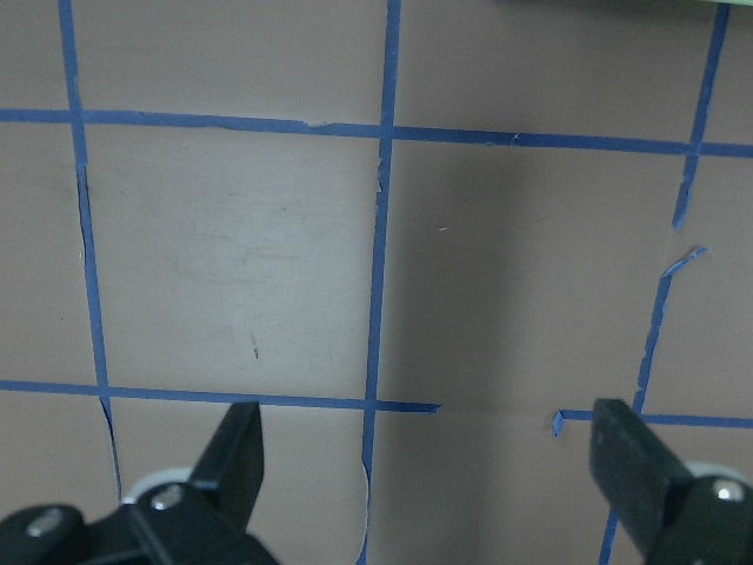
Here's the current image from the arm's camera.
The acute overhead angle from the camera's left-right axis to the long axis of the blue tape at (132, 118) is 3 deg.
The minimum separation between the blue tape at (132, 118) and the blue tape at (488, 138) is 0.4 inches.
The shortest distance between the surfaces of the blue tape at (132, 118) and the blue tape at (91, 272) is 1.4 inches.
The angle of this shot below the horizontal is 73 deg.
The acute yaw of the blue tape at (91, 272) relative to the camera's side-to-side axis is 87 deg.
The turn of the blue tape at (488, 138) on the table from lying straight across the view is 2 deg.
